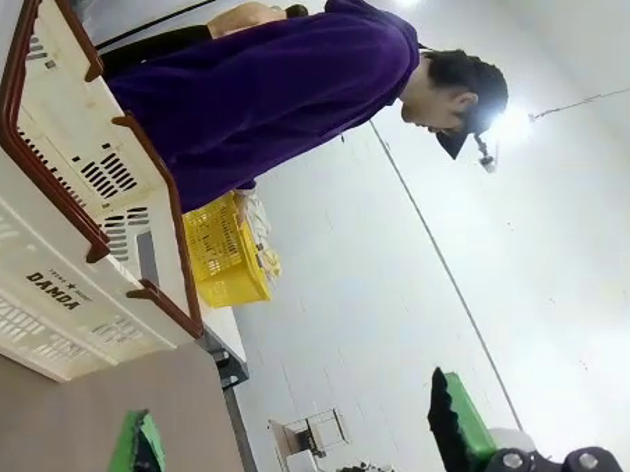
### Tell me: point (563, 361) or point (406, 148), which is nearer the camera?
Point (563, 361)

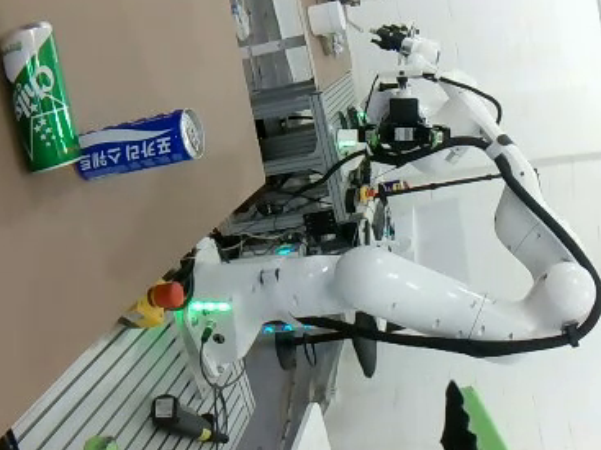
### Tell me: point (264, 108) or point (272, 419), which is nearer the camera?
Point (264, 108)

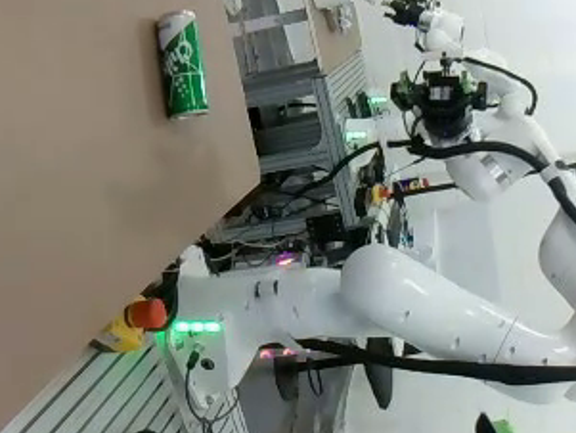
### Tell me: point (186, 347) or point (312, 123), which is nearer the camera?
Point (186, 347)

